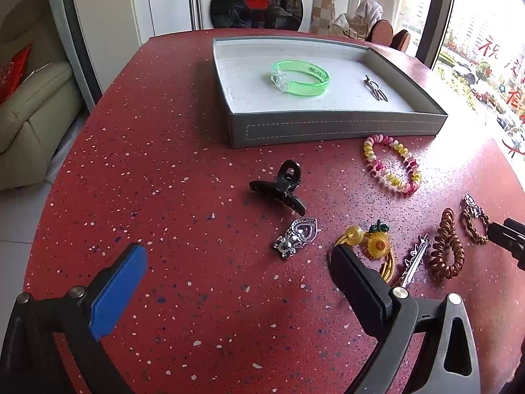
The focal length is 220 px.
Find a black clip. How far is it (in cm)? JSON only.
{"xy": [281, 190], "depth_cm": 14.4}
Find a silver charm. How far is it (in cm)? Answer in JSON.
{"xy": [301, 232], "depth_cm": 13.7}
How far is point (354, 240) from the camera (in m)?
0.129
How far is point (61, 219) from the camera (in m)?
0.149
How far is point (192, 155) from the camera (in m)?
0.187
